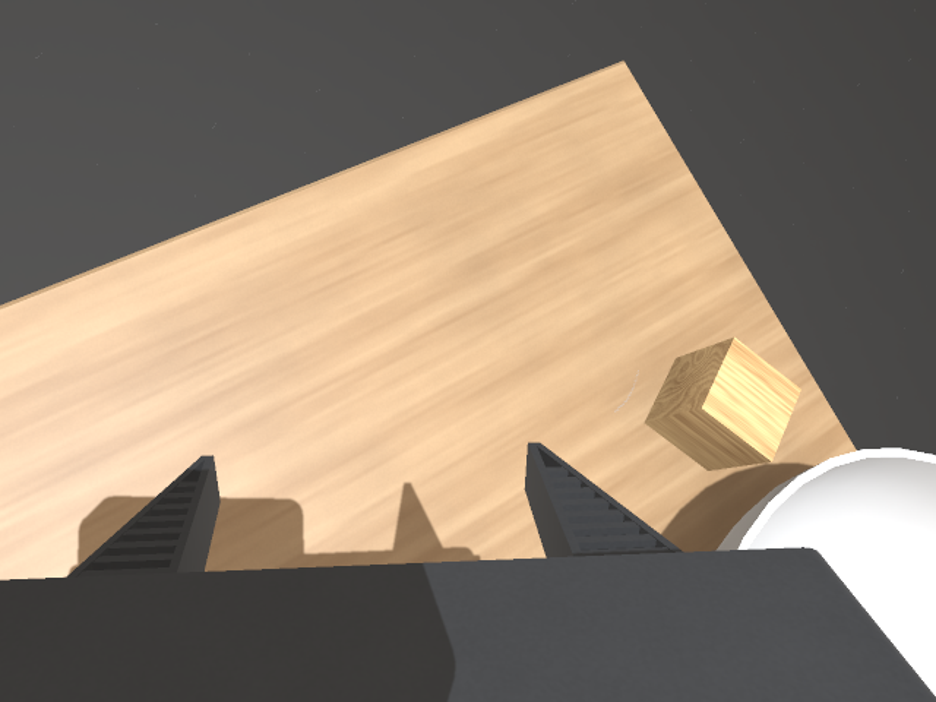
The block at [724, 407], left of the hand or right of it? right
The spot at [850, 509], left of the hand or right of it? right
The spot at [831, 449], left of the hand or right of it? right
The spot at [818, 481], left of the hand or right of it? right
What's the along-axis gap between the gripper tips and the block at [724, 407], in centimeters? 10.5 cm
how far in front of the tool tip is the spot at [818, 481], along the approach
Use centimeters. 9.1 cm
